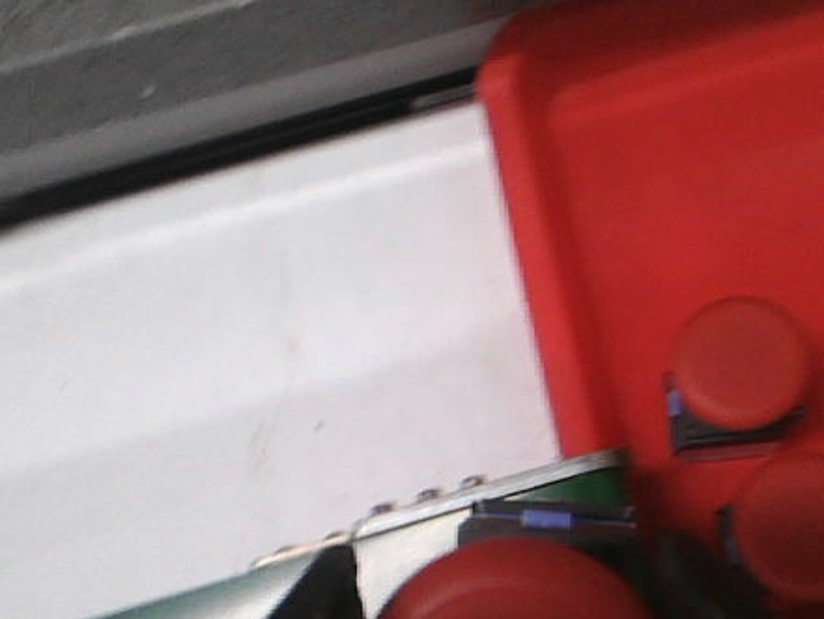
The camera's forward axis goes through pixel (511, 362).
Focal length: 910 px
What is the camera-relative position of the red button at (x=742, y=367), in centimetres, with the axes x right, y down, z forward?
(6.1, 0.2, 24.2)

